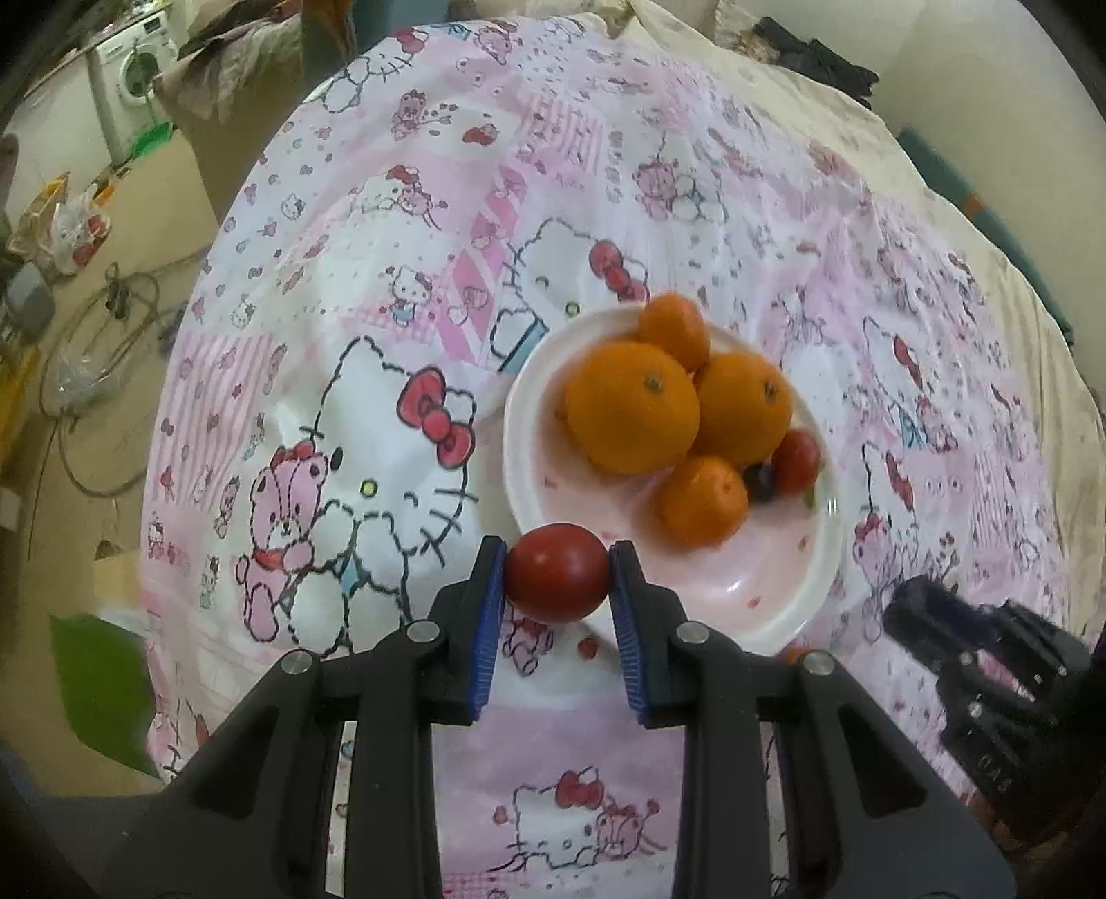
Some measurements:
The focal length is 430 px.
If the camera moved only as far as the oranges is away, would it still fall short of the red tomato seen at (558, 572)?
no
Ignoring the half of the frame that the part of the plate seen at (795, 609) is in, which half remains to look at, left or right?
left
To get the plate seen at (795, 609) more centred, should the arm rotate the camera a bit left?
no
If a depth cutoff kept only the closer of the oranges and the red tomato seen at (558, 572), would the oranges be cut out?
yes
